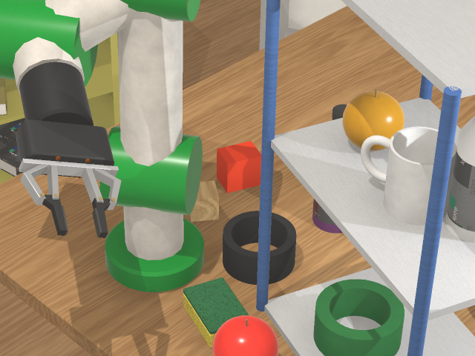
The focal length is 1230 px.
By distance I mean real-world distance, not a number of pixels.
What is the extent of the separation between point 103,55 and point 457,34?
1879 millimetres

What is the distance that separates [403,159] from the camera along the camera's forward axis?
50.33 inches

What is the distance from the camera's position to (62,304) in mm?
1607

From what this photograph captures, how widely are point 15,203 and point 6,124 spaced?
1205 mm

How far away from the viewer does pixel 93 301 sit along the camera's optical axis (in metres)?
1.613

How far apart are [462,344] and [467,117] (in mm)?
530

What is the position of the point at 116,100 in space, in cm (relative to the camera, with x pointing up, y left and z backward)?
(15.4, 24.0, -245.7)

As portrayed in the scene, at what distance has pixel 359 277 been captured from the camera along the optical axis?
164.5cm

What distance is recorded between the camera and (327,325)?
59.04 inches

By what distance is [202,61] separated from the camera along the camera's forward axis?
360.3 centimetres

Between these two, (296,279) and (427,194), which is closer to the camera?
(427,194)

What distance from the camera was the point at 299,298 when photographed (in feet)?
5.279

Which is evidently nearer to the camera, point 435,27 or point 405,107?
point 435,27

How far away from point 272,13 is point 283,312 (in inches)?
16.97

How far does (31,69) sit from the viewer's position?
4.572 ft

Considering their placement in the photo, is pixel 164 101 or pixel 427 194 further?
pixel 164 101

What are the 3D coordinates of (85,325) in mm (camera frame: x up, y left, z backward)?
(-189, 194, -1576)
